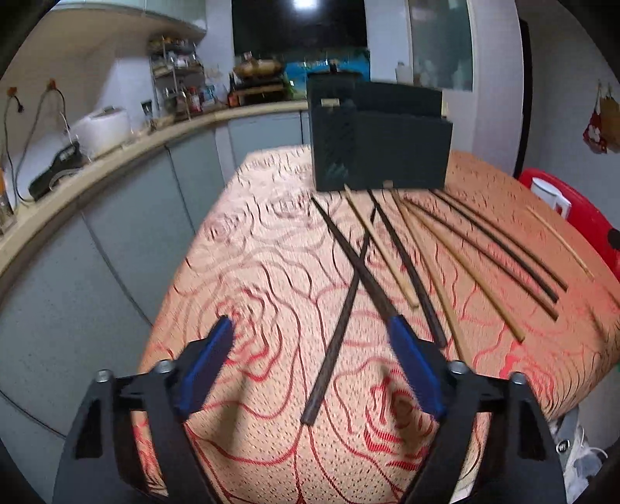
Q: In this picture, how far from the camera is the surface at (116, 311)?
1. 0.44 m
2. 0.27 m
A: 1.
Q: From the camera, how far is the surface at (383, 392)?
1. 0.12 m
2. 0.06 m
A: 1.
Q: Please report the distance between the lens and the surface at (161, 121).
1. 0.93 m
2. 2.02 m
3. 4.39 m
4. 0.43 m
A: 1.
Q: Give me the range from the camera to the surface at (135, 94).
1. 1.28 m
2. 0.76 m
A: 2.
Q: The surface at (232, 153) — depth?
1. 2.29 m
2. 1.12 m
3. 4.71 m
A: 2.
